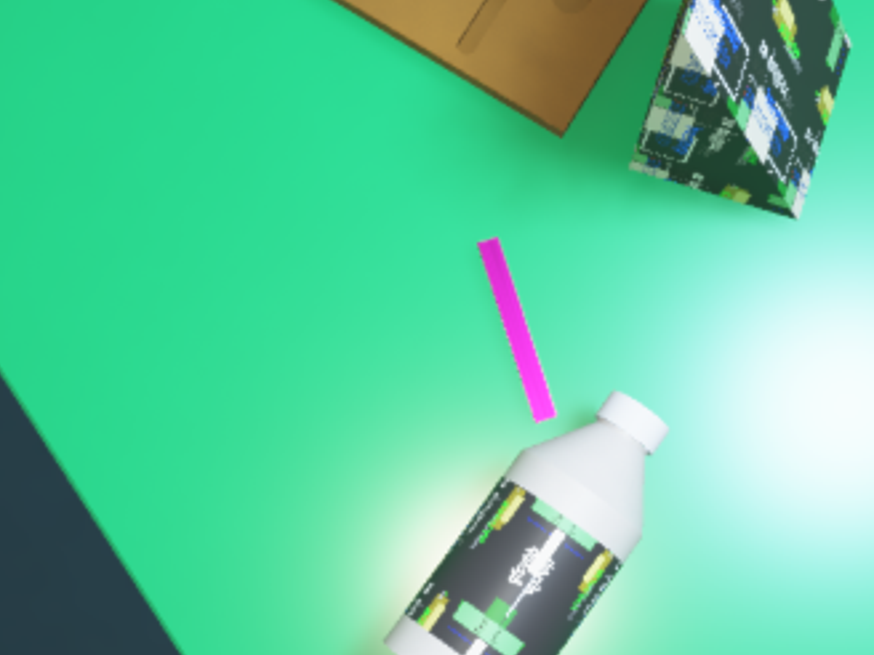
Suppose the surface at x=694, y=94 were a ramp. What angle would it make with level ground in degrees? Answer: 90
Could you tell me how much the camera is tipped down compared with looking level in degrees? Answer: 80
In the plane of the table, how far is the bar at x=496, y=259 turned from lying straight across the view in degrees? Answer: 72
